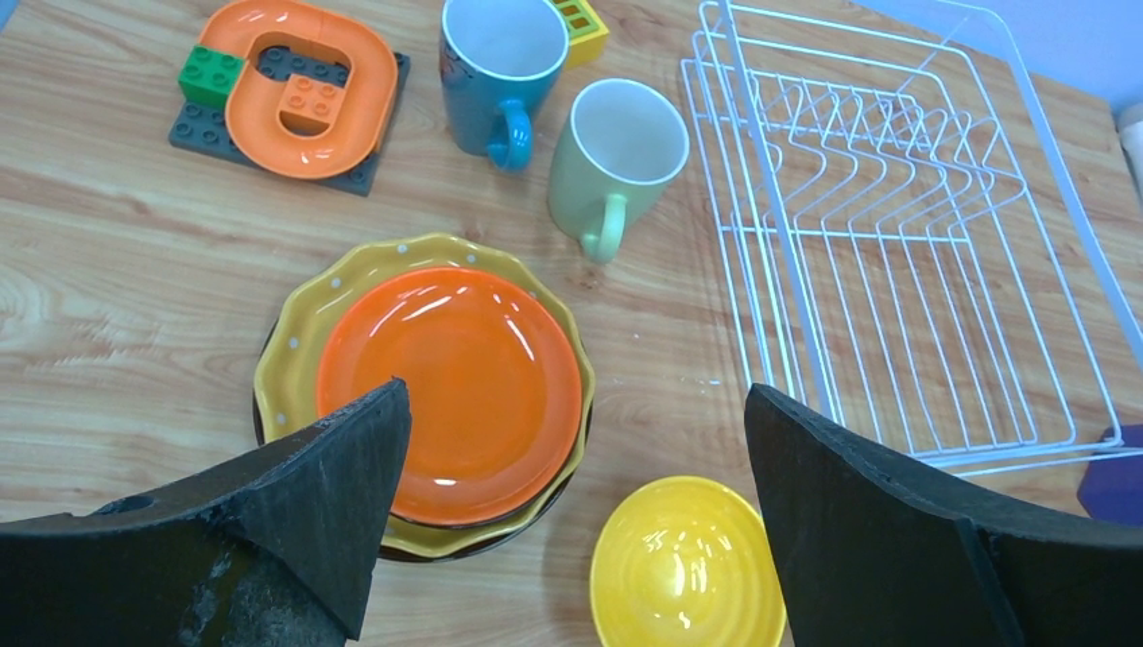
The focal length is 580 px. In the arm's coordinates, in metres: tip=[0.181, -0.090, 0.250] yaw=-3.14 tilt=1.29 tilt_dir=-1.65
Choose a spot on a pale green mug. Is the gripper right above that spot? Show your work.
Pale green mug: at (624, 142)
Spot straight below the gripper: (477, 487)
Gap right in the image ≈ 0.080 m
Gap up in the image ≈ 0.237 m
Image right, in the arm's axes = (cos(yaw), sin(yaw)) = (cos(-3.14), sin(-3.14)) = (-1.000, -0.002)
Image up, in the arm's axes = (-sin(yaw), cos(yaw)) = (0.002, -1.000)
Move = gap right * image right + gap up * image up = 0.080 * (-1.000, -0.002) + 0.237 * (0.002, -1.000) = (-0.080, -0.237) m
Target = tip + move = (0.181, -0.090) + (-0.080, -0.237) = (0.101, -0.327) m
Distance to move = sqrt((-0.080)^2 + (-0.237)^2) = 0.250 m
Lined up (within 0.02 m)? 0.250 >= 0.02, so no
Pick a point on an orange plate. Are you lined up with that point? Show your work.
Orange plate: at (446, 329)
Spot straight below the gripper: (477, 487)
Gap right in the image ≈ -0.026 m
Gap up in the image ≈ 0.093 m
Image right, in the arm's axes = (cos(yaw), sin(yaw)) = (cos(-3.14), sin(-3.14)) = (-1.000, -0.002)
Image up, in the arm's axes = (-sin(yaw), cos(yaw)) = (0.002, -1.000)
Move = gap right * image right + gap up * image up = -0.026 * (-1.000, -0.002) + 0.093 * (0.002, -1.000) = (0.026, -0.093) m
Target = tip + move = (0.181, -0.090) + (0.026, -0.093) = (0.207, -0.183) m
Distance to move = sqrt(0.026^2 + (-0.093)^2) = 0.097 m
Lined up (within 0.02 m)? 0.097 >= 0.02, so no
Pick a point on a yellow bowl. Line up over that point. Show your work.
Yellow bowl: at (684, 576)
Spot straight below the gripper: (477, 487)
Gap right in the image ≈ 0.129 m
Gap up in the image ≈ -0.045 m
Image right, in the arm's axes = (cos(yaw), sin(yaw)) = (cos(-3.14), sin(-3.14)) = (-1.000, -0.002)
Image up, in the arm's axes = (-sin(yaw), cos(yaw)) = (0.002, -1.000)
Move = gap right * image right + gap up * image up = 0.129 * (-1.000, -0.002) + (-0.045) * (0.002, -1.000) = (-0.129, 0.045) m
Target = tip + move = (0.181, -0.090) + (-0.129, 0.045) = (0.052, -0.045) m
Distance to move = sqrt((-0.129)^2 + 0.045^2) = 0.137 m
Already lined up (within 0.02 m)? 0.137 >= 0.02, so no
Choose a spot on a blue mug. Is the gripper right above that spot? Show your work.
Blue mug: at (502, 34)
Spot straight below the gripper: (477, 487)
Gap right in the image ≈ -0.014 m, after correcting for the viewing angle (in raw pixels, the point is right of the landing spot)
Gap up in the image ≈ 0.284 m
Image right, in the arm's axes = (cos(yaw), sin(yaw)) = (cos(-3.14), sin(-3.14)) = (-1.000, -0.002)
Image up, in the arm's axes = (-sin(yaw), cos(yaw)) = (0.002, -1.000)
Move = gap right * image right + gap up * image up = -0.014 * (-1.000, -0.002) + 0.284 * (0.002, -1.000) = (0.015, -0.284) m
Target = tip + move = (0.181, -0.090) + (0.015, -0.284) = (0.196, -0.374) m
Distance to move = sqrt(0.015^2 + (-0.284)^2) = 0.284 m
Lined up (within 0.02 m)? 0.284 >= 0.02, so no
